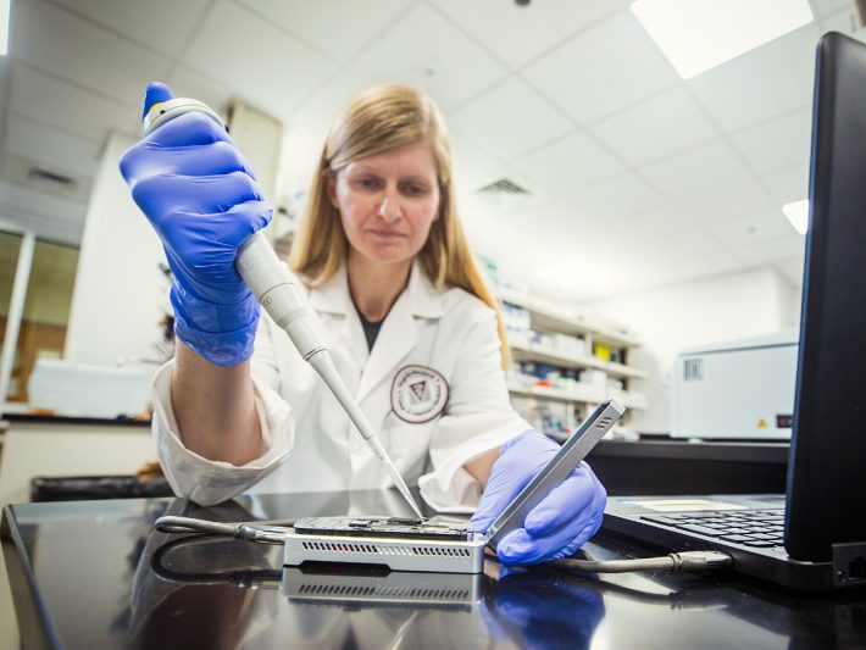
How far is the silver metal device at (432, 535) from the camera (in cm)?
34.4
